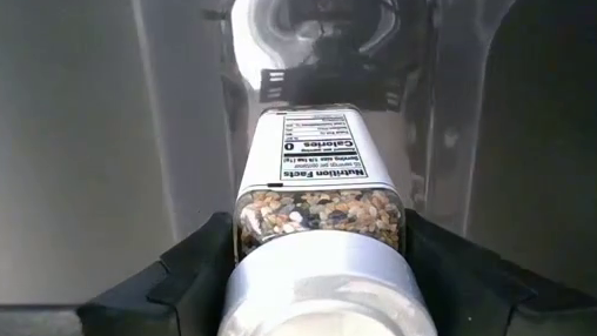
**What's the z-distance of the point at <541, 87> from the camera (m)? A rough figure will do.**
The depth is 0.23 metres.

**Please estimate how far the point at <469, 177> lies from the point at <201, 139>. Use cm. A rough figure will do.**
Just about 18 centimetres.

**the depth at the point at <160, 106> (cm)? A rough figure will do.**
Its depth is about 24 centimetres.

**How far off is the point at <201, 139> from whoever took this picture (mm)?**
It's 250 millimetres away.

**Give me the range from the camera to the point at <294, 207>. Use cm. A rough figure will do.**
Close to 9 centimetres.

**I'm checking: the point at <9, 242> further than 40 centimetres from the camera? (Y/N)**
N

